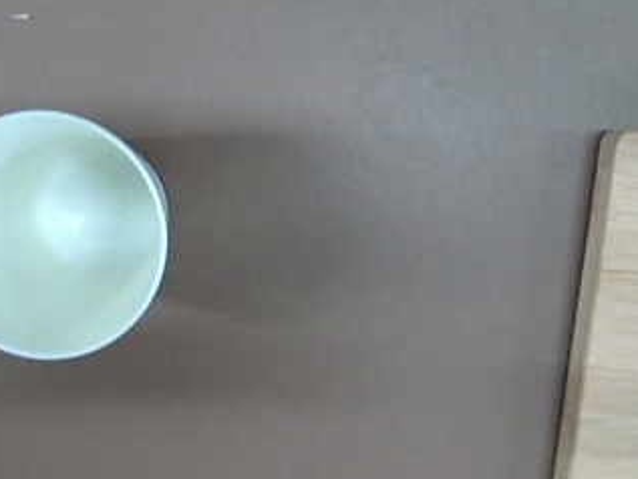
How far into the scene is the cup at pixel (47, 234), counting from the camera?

12 in.

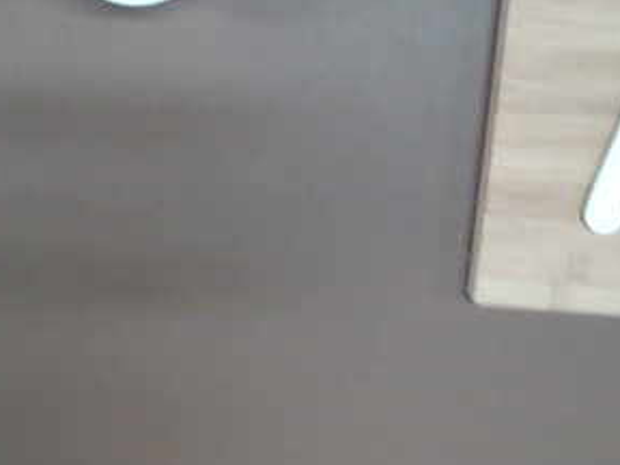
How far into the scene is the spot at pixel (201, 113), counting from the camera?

19 in.

